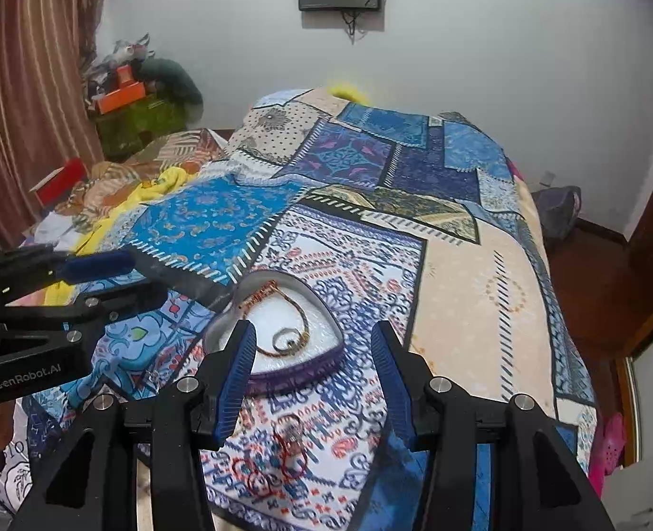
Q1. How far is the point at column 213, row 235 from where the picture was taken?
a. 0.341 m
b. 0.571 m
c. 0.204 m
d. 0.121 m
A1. a.

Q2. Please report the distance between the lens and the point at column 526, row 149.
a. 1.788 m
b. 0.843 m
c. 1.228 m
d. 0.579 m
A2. c.

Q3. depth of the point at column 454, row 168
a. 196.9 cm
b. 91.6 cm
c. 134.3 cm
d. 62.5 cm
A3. d.

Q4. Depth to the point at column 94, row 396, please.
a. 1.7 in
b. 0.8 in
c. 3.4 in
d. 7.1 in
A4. d.

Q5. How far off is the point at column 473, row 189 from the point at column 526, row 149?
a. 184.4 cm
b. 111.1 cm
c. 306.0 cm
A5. b.

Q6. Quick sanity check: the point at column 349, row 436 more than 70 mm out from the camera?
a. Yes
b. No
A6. a.

